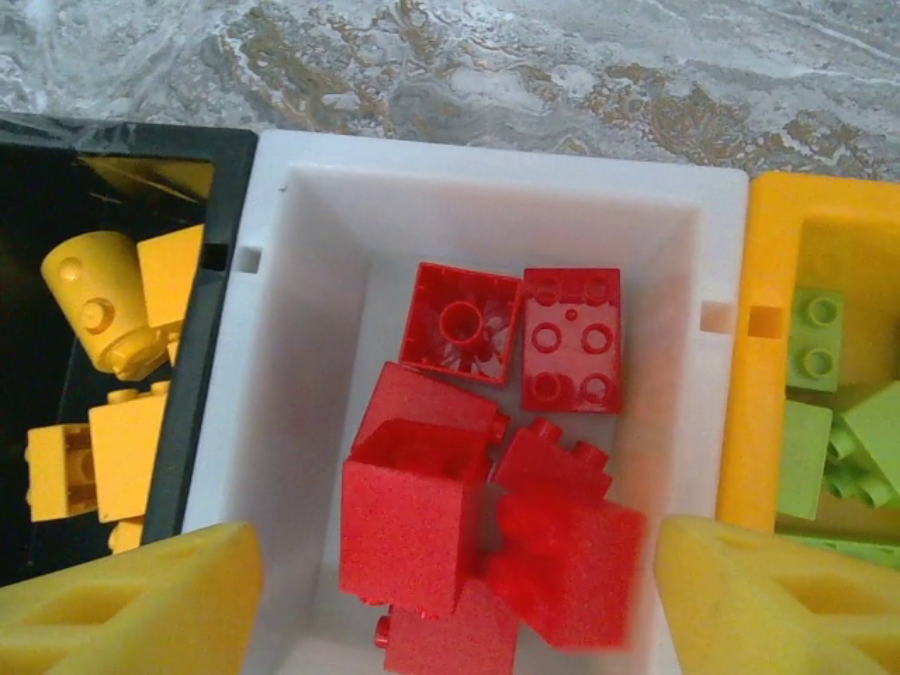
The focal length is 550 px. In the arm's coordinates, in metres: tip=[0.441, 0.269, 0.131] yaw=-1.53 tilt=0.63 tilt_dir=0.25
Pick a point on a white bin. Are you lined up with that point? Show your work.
White bin: pixel (492, 162)
Going straight down, the gripper lands at: (492, 500)
Offset right in the picture ≈ 0.007 m
Offset up in the picture ≈ 0.083 m
Picture right, in the arm's axes = (cos(yaw), sin(yaw)) = (cos(-1.53), sin(-1.53)) = (0.041, -0.999)
Picture up, in the arm's axes = (-sin(yaw), cos(yaw)) = (0.999, 0.041)
Move = offset right × picture right + offset up × picture up = 0.007 × (0.041, -0.999) + 0.083 × (0.999, 0.041) = (0.083, -0.004) m
Target = tip + move = (0.441, 0.269) + (0.083, -0.004) = (0.524, 0.265) m
Distance to move = √(0.083² + (-0.004)²) = 0.083 m
Lined up (within 0.02 m)? 0.083 ≥ 0.02, so no
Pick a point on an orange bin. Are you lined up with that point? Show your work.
Orange bin: pixel (768, 253)
Going straight down, the gripper lands at: (492, 500)
Offset right in the picture ≈ 0.066 m
Offset up in the picture ≈ 0.056 m
Picture right, in the arm's axes = (cos(yaw), sin(yaw)) = (cos(-1.53), sin(-1.53)) = (0.041, -0.999)
Picture up, in the arm's axes = (-sin(yaw), cos(yaw)) = (0.999, 0.041)
Move = offset right × picture right + offset up × picture up = 0.066 × (0.041, -0.999) + 0.056 × (0.999, 0.041) = (0.059, -0.064) m
Target = tip + move = (0.441, 0.269) + (0.059, -0.064) = (0.500, 0.205) m
Distance to move = √(0.059² + (-0.064)²) = 0.087 m
Lined up (within 0.02 m)? 0.087 ≥ 0.02, so no
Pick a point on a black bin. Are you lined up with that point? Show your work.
Black bin: pixel (141, 141)
Going straight down, the gripper lands at: (492, 500)
Offset right in the picture ≈ -0.087 m
Offset up in the picture ≈ 0.099 m
Picture right, in the arm's axes = (cos(yaw), sin(yaw)) = (cos(-1.53), sin(-1.53)) = (0.041, -0.999)
Picture up, in the arm's axes = (-sin(yaw), cos(yaw)) = (0.999, 0.041)
Move = offset right × picture right + offset up × picture up = -0.087 × (0.041, -0.999) + 0.099 × (0.999, 0.041) = (0.095, 0.091) m
Target = tip + move = (0.441, 0.269) + (0.095, 0.091) = (0.536, 0.360) m
Distance to move = √(0.095² + 0.091²) = 0.132 m
Lined up (within 0.02 m)? 0.132 ≥ 0.02, so no
